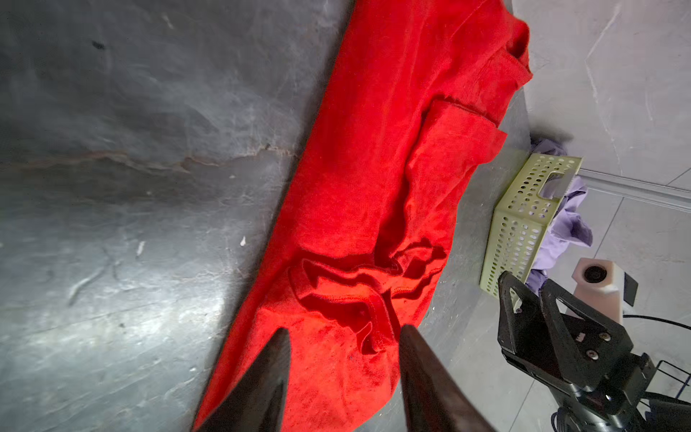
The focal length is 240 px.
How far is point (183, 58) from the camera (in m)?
0.08
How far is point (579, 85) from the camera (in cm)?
35.4
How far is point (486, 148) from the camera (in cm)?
22.3
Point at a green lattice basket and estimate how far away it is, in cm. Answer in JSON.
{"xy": [524, 212], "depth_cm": 42.9}
